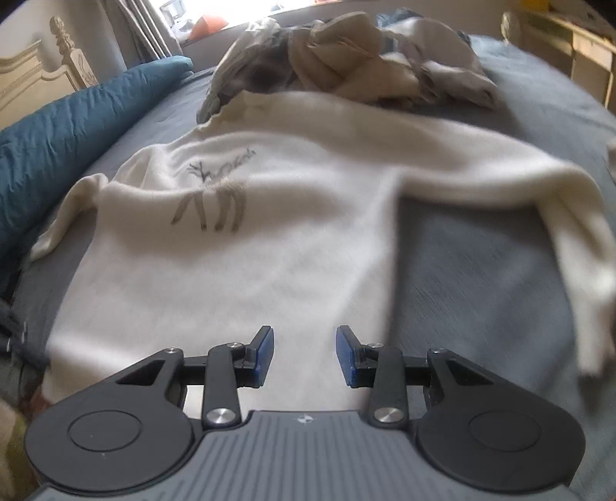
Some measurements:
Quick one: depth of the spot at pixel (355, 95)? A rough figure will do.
Close to 36 cm.
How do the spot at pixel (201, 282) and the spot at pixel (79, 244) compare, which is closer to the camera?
The spot at pixel (201, 282) is closer.
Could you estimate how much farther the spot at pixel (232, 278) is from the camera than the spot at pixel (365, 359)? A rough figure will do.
That's about 16 cm.
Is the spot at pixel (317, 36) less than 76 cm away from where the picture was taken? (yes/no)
yes
